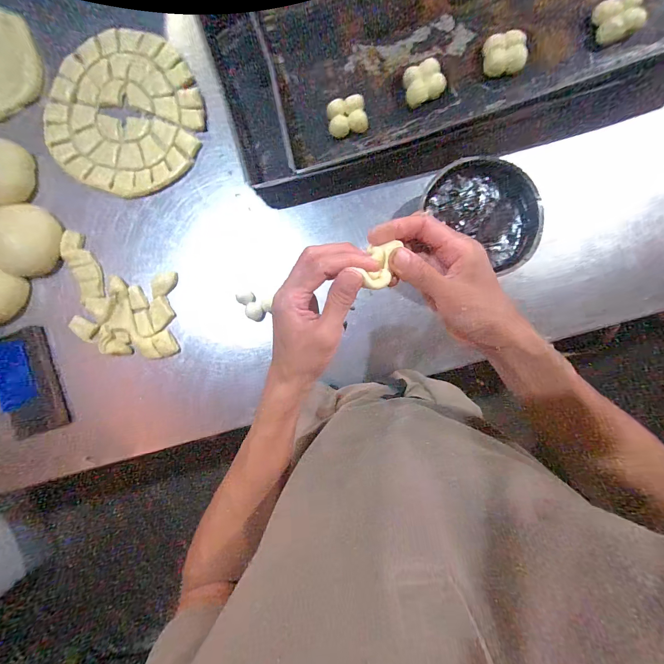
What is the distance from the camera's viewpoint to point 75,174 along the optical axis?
1.886ft

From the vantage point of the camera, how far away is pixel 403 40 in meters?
0.564

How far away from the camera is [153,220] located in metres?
0.580

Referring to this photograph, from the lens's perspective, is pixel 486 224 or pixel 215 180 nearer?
pixel 486 224

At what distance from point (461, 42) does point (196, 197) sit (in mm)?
537

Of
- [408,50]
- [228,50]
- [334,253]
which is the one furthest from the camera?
[408,50]

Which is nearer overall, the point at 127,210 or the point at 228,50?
the point at 228,50

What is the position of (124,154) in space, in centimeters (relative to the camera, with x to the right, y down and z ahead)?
(-38.5, -33.0, 58.5)

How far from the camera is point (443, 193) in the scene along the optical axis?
0.534 m

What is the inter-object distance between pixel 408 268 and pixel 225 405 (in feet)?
1.467

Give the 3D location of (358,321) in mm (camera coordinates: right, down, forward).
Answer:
(48, -21, 599)

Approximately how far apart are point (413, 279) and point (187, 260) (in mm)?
476

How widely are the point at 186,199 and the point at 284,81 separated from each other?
26.6 centimetres

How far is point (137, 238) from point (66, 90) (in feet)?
0.992

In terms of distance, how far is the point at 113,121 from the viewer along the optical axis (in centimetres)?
58.3

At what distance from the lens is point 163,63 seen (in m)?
0.570

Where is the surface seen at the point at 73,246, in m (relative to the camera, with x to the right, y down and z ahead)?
(-0.471, -0.157, 0.575)

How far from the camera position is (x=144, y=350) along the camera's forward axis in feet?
1.896

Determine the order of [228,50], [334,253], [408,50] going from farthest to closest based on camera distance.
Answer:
1. [408,50]
2. [228,50]
3. [334,253]

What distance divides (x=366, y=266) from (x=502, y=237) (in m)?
0.390

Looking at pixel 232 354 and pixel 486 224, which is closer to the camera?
pixel 486 224

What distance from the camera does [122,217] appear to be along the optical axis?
577 mm

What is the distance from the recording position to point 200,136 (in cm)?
58.8
